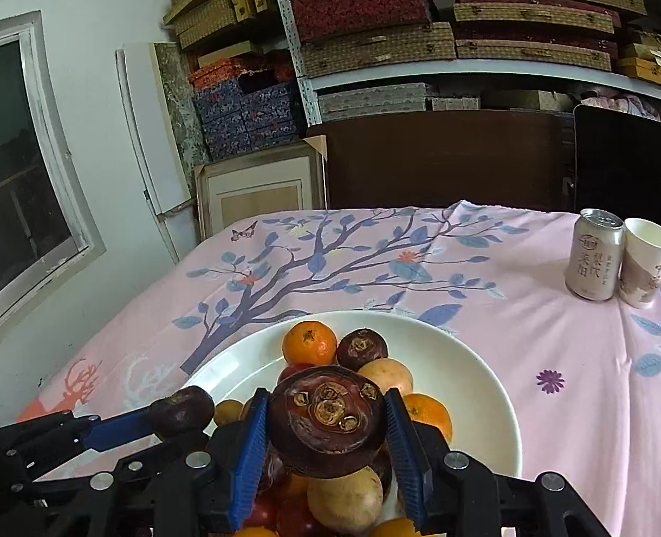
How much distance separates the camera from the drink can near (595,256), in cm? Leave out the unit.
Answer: 26.6
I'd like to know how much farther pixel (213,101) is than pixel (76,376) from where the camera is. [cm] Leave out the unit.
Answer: 102.6
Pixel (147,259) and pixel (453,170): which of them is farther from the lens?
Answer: pixel (147,259)
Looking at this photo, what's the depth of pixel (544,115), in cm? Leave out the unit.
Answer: 80.6
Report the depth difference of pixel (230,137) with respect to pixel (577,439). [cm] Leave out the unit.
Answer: 125.8
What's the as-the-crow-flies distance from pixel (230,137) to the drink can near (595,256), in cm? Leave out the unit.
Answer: 149.2
